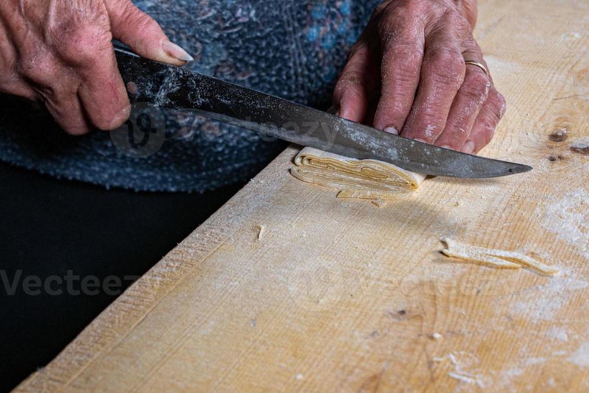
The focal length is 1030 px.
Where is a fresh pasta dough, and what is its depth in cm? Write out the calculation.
Position in the image: (355, 175)
Endpoints: (295, 164), (418, 187)
Size in pixels = √((418 - 295)² + (187 - 164)²) = 125 px
Actual size ≈ 7.5 cm
Depth = focal length · actual size / size in pixels = 1030 · 7.5 / 125 = 61.8 cm
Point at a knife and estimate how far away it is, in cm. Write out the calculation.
Position in the image: (295, 121)
Endpoints: (120, 70), (529, 168)
Size in pixels = √((529 - 120)² + (168 - 70)²) = 421 px
Actual size ≈ 25.2 cm
Depth = focal length · actual size / size in pixels = 1030 · 25.2 / 421 = 61.7 cm
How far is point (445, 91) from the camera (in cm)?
64.8
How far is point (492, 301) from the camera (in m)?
0.525
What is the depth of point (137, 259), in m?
0.805
